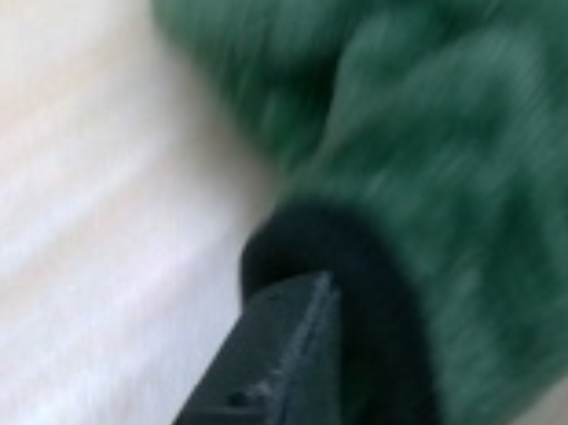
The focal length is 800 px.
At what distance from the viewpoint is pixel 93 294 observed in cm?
16.3

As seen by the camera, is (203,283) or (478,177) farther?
(203,283)

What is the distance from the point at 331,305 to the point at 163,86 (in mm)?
103

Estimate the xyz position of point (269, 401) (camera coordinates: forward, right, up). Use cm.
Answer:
(7.3, -0.1, -1.7)

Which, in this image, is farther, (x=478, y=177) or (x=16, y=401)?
(x=16, y=401)

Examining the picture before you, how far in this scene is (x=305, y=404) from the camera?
0.081m

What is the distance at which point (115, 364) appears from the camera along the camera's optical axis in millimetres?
156

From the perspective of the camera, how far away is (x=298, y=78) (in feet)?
0.520

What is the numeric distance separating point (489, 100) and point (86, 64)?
4.01 inches

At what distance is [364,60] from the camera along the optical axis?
0.451 ft

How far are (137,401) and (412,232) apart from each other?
2.76 inches

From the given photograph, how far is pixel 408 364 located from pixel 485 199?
0.030 meters

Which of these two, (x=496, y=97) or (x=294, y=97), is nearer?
(x=496, y=97)

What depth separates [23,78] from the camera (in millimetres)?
189

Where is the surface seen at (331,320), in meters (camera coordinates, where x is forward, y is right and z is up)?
(0.095, 0.006, -0.013)

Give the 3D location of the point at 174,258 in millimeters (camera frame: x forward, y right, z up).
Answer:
(166, -21, -9)

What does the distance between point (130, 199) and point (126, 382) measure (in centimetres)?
3.9

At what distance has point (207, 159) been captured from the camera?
0.581ft

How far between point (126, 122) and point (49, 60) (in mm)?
24

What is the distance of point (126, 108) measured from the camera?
18.4 cm

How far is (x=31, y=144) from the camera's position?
18.1 centimetres
